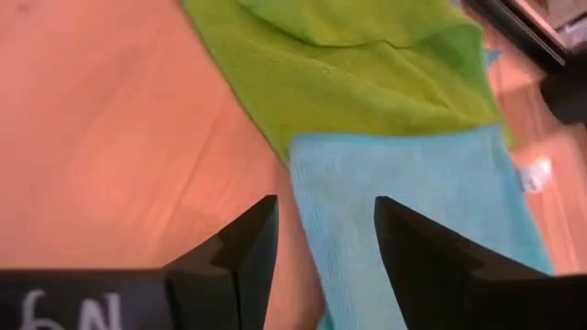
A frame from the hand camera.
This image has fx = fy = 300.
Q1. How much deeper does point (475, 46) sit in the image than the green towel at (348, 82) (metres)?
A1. 0.069

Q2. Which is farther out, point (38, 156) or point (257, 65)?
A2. point (257, 65)

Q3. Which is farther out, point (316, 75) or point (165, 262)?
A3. point (316, 75)

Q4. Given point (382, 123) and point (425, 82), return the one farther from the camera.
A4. point (425, 82)

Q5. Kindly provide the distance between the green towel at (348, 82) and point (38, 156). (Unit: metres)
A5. 0.174

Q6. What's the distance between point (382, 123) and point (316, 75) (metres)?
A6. 0.061

